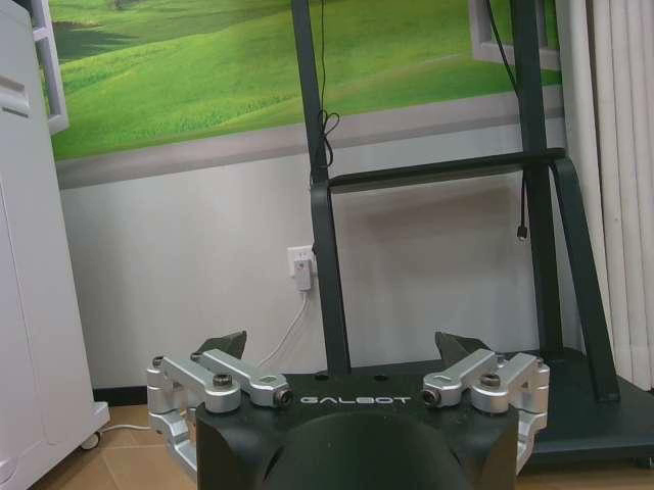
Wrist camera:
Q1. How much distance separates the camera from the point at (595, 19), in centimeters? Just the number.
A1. 87.6

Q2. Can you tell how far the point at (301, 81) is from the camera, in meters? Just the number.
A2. 0.961

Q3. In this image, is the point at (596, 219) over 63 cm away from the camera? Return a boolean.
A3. true

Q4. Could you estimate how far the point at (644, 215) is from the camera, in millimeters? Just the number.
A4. 890

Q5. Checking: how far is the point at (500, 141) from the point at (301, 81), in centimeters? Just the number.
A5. 54.2

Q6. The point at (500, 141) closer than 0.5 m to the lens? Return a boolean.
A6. false

